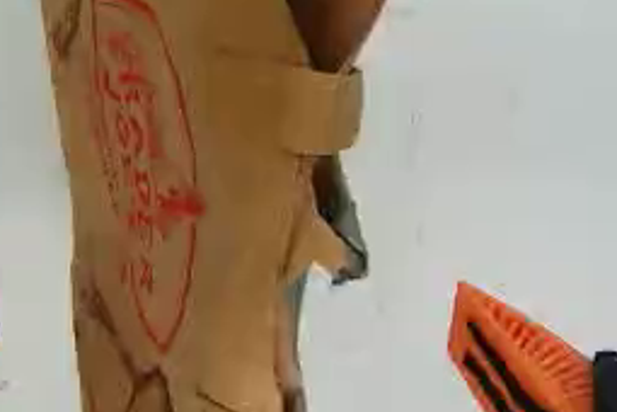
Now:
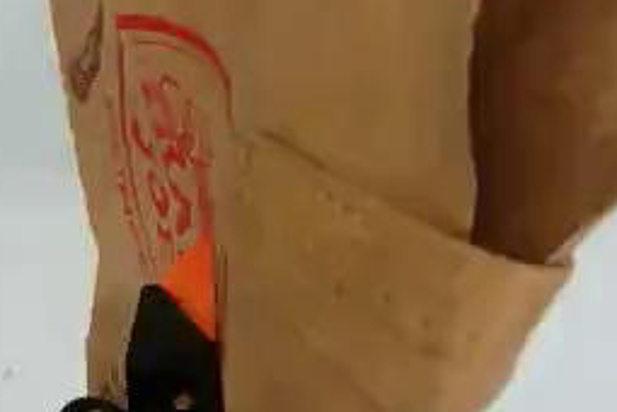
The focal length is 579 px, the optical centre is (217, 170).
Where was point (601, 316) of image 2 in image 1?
[614, 328]
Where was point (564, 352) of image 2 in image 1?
hidden
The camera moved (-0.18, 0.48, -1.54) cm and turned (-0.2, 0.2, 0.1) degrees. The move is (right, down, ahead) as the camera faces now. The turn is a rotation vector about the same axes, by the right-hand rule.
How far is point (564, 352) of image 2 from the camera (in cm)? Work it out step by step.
In image 1: hidden, so can't triangulate
Depth by eye ≈ 53.1 cm
